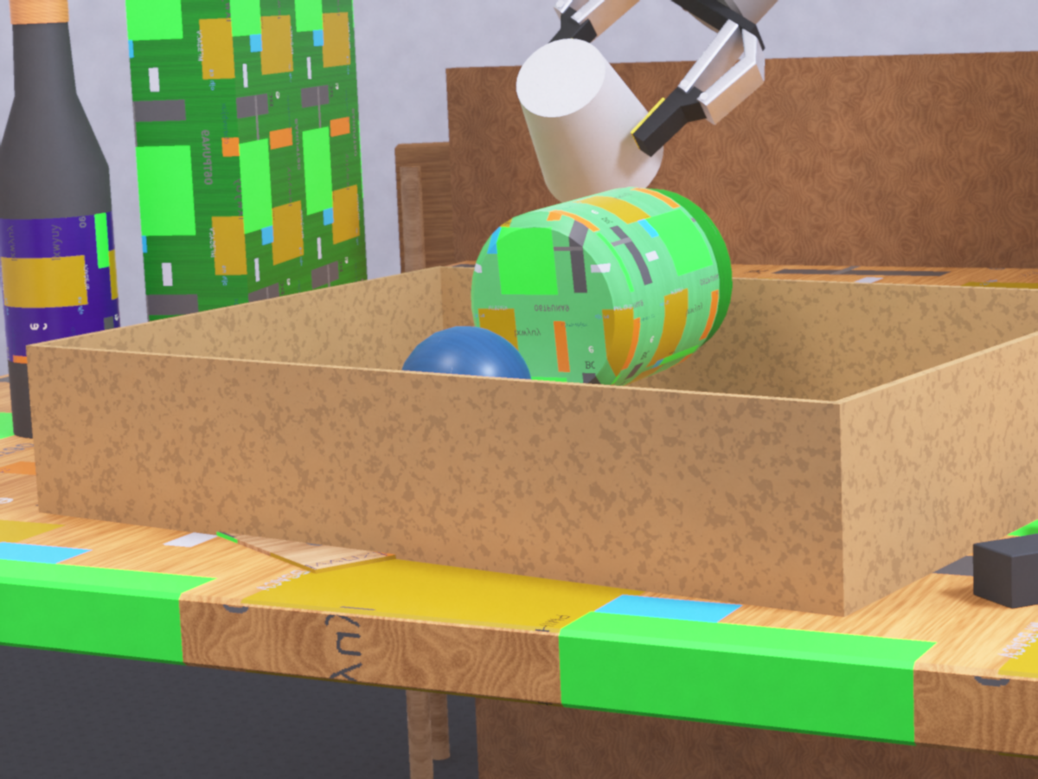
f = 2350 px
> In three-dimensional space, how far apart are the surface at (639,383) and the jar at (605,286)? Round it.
19 centimeters
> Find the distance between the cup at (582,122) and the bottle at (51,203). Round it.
29 centimeters
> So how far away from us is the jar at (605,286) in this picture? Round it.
102 centimeters
